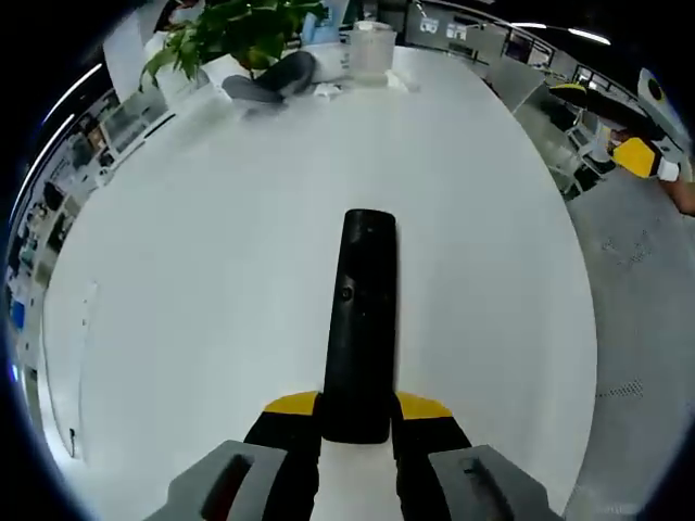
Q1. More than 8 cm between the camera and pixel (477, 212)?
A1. yes

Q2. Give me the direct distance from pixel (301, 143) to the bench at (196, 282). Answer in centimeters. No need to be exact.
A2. 19

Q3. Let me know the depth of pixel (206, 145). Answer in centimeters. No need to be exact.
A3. 25

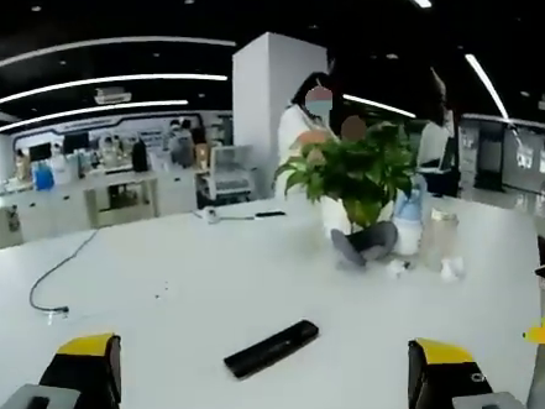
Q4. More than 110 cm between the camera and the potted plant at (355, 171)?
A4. no

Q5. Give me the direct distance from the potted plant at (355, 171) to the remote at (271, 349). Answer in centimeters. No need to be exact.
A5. 45

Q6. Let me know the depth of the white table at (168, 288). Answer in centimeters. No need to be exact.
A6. 49

